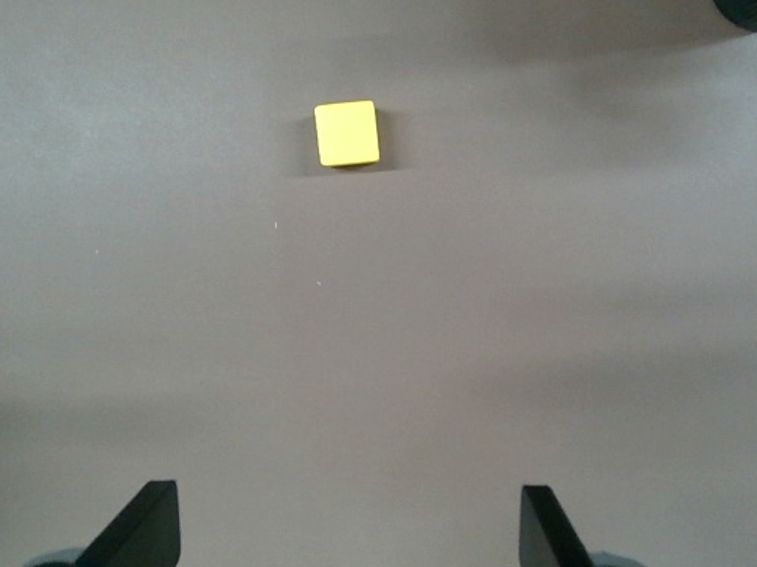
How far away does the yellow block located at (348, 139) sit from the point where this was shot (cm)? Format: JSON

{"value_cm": 48.8}

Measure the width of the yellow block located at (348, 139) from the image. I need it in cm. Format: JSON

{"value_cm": 4.9}

